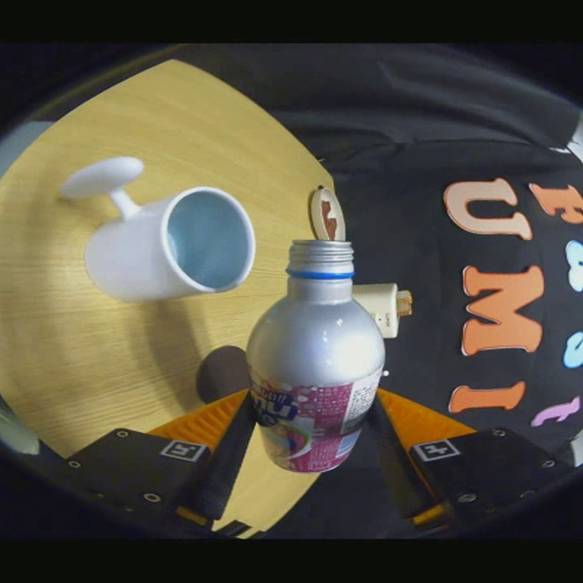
Q1. Depth estimate for the uncapped bottle, please. (in centimetres) Just the number.
A1. 9.3

Q2. Does the uncapped bottle measure wider than 4 centimeters across? Yes or no?
A2. yes

